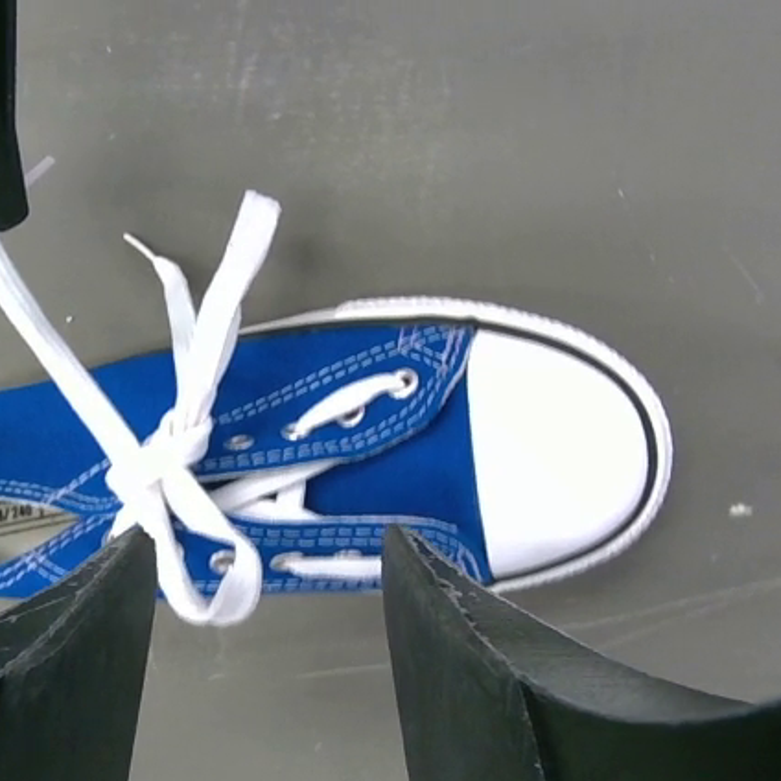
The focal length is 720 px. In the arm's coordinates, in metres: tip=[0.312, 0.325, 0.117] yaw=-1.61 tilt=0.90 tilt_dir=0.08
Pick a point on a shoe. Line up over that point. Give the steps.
Shoe: at (483, 428)
Where the gripper would land: (291, 529)
Gap right in the picture ~ 0.051 m
Gap up in the picture ~ 0.027 m
Picture right, in the arm's axes = (cos(yaw), sin(yaw)) = (cos(-1.61), sin(-1.61)) = (-0.039, -0.999)
Picture up, in the arm's axes = (-sin(yaw), cos(yaw)) = (0.999, -0.039)
Move = gap right * picture right + gap up * picture up = 0.051 * (-0.039, -0.999) + 0.027 * (0.999, -0.039) = (0.025, -0.052) m
Goal = tip + move = (0.312, 0.325) + (0.025, -0.052) = (0.337, 0.273) m
Distance to move = sqrt(0.025**2 + (-0.052)**2) = 0.058 m
Lined up already (within 0.02 m)? 0.058 >= 0.02, so no
